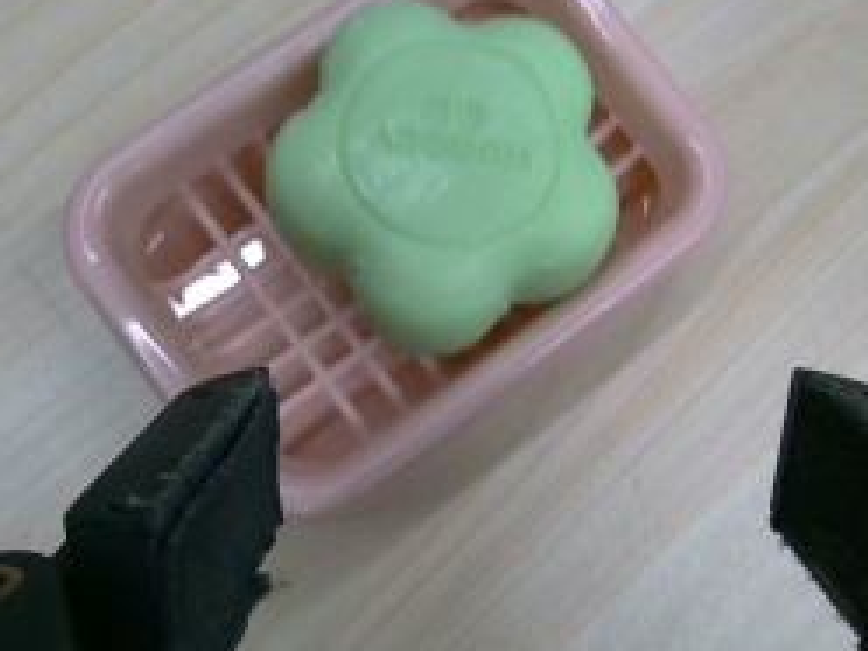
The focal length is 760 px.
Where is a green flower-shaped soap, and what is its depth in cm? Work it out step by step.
Pixel: (439, 176)
Opposite edges: (329, 46), (579, 286)
Size in the image = √((579 − 329)² + (286 − 46)²) = 347 px
Physical size ≈ 6.5 cm
Depth = focal length × physical size ÷ size in the image = 760 × 6.5 ÷ 347 = 14.2 cm
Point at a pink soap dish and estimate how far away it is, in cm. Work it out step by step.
Pixel: (218, 309)
Opposite edges: (154, 386), (632, 32)
Size in the image = √((632 − 154)² + (386 − 32)²) = 595 px
Physical size ≈ 12.5 cm
Depth = focal length × physical size ÷ size in the image = 760 × 12.5 ÷ 595 = 16.0 cm
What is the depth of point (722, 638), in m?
0.175
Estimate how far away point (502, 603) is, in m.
0.172
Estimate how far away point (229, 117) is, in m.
0.161
